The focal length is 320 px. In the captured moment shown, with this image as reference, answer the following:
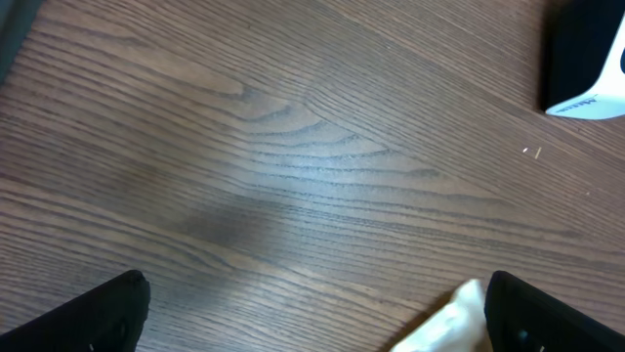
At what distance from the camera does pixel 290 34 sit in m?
0.26

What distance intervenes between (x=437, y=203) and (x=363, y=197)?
0.07m

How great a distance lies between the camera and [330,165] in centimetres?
26.6

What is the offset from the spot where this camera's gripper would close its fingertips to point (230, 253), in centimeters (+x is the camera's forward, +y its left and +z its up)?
(15.0, 6.3, -2.6)

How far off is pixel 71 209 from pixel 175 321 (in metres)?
0.11

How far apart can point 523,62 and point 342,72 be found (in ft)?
0.65

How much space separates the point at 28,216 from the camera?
212mm

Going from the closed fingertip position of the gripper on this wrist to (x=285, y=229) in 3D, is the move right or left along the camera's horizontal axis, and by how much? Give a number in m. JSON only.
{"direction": "left", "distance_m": 0.022}

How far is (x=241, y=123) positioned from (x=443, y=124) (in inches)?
7.23

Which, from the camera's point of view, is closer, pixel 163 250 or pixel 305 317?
pixel 163 250

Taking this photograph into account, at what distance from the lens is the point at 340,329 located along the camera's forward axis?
269mm

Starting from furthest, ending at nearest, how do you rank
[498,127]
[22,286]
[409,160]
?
1. [498,127]
2. [409,160]
3. [22,286]

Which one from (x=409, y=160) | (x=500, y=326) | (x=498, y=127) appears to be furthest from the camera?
(x=498, y=127)

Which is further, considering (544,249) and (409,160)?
(544,249)

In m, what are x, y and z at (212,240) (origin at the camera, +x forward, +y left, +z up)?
(0.242, 0.077, -0.048)

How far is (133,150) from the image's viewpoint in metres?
0.23

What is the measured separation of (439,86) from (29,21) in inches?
12.53

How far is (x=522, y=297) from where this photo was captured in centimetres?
7.8

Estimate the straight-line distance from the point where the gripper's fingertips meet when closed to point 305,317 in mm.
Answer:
186

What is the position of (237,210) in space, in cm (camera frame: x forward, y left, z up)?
(24.7, 5.9, -2.6)

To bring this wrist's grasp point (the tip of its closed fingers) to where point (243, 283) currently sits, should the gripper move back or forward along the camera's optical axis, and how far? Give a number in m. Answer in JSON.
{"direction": "forward", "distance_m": 0.153}

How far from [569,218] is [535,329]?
0.34 m

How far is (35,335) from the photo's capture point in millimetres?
58

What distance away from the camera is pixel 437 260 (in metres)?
0.29

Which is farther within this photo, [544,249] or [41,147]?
[544,249]

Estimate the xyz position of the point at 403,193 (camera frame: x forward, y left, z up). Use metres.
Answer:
(0.284, -0.081, -0.015)

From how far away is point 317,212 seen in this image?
0.865ft
